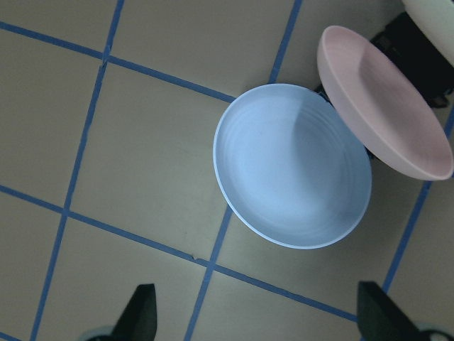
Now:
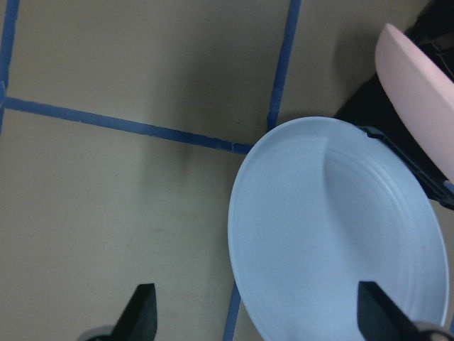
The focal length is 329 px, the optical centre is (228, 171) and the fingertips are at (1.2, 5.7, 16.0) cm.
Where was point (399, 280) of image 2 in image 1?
[334, 202]
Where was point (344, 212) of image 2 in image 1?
[304, 152]
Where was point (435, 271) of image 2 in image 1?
[360, 203]
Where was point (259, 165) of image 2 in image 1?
[247, 110]
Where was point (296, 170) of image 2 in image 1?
[274, 119]
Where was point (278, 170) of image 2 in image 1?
[261, 116]
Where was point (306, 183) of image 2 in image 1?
[280, 128]
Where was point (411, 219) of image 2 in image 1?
[354, 168]
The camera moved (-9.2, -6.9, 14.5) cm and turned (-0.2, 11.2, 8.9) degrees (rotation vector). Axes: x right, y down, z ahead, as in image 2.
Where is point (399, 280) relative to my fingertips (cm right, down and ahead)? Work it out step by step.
Same point in image 1: (334, 202)
Lens distortion: small
Without the rotation = (334, 202) rotated by (0.2, -11.2, -8.9) degrees = (270, 188)
Shift in x = 270 - 399 = -129 px
Pixels from centre = 270 - 228 = 42 px
Depth = (focal length · move right - pixels from centre · move ahead) / shift = (329 · (-9.2) - 42 · 14.5) / (-129) = (-3026.8 - 609) / (-129) = -3635.8 / (-129) = 28.2 cm
Right of the camera = (x - centre x) · depth / focal length = (399 - 228) · 28.2 / 329 = 14.7 cm
Down from the camera = (y - centre y) · depth / focal length = (280 - 171) · 28.2 / 329 = 9.3 cm
Offset = (right, down, depth) - fingertips = (14.7, 9.3, 28.2) - (1.2, 5.7, 16.0) = (13.5, 3.6, 12.2) cm
Would closing now pinch that exact spot? no
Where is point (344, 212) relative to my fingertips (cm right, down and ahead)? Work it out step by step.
Same point in image 1: (304, 152)
Lens distortion: small
Without the rotation = (304, 152) rotated by (0.2, -11.2, -8.9) degrees = (235, 145)
Shift in x = 235 - 344 = -109 px
Pixels from centre = 235 - 228 = 7 px
Depth = (focal length · move right - pixels from centre · move ahead) / shift = (329 · (-9.2) - 7 · 14.5) / (-109) = (-3026.8 - 101.5) / (-109) = -3128.3 / (-109) = 28.7 cm
Right of the camera = (x - centre x) · depth / focal length = (344 - 228) · 28.7 / 329 = 10.1 cm
Down from the camera = (y - centre y) · depth / focal length = (212 - 171) · 28.7 / 329 = 3.6 cm
Offset = (right, down, depth) - fingertips = (10.1, 3.6, 28.7) - (1.2, 5.7, 16.0) = (8.9, -2.1, 12.7) cm
Would closing now pinch that exact spot? no
